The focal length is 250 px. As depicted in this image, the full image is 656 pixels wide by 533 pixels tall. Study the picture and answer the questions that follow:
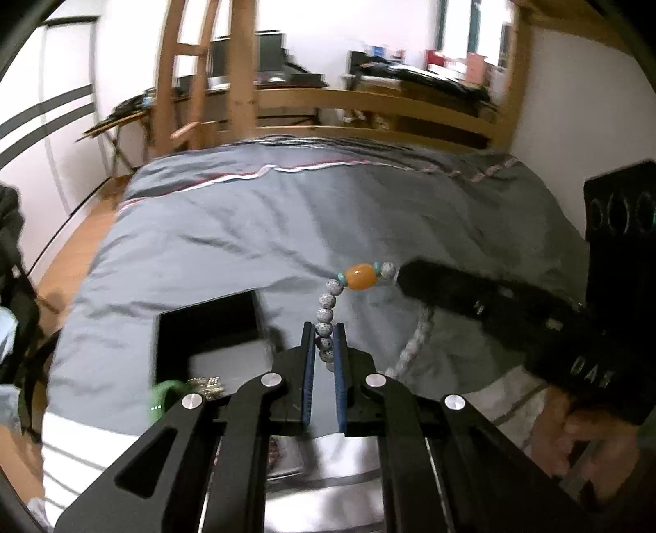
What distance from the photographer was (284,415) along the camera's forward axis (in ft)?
0.231

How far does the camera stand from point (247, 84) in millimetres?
632

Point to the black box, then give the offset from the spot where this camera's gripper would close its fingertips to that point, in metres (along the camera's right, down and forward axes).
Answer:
[207, 327], offset (-0.129, 0.025, 0.120)

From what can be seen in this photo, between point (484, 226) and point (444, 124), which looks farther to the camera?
point (444, 124)

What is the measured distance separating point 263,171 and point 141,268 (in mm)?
320

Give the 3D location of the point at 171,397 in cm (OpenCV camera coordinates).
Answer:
(-14.0, 11.4, 17.9)

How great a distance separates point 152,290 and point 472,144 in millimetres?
1246

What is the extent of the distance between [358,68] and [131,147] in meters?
1.995

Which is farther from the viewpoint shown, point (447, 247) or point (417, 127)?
point (417, 127)

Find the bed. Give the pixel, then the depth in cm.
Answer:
(246,229), 38.3 cm

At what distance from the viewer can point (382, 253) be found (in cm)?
37.0

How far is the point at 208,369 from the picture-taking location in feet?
0.805

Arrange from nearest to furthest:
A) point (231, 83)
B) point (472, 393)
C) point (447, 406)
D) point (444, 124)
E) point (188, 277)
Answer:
1. point (447, 406)
2. point (472, 393)
3. point (188, 277)
4. point (231, 83)
5. point (444, 124)

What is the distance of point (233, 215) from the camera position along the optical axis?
40.8 cm

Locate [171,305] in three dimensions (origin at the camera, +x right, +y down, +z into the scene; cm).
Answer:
(-20.0, 4.1, 28.2)

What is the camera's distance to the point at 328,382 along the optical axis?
23.6 cm

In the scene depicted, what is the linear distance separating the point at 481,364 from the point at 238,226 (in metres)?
0.406

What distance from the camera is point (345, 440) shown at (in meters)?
0.191

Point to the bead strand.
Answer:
(329, 312)

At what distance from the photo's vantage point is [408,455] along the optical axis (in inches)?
1.86
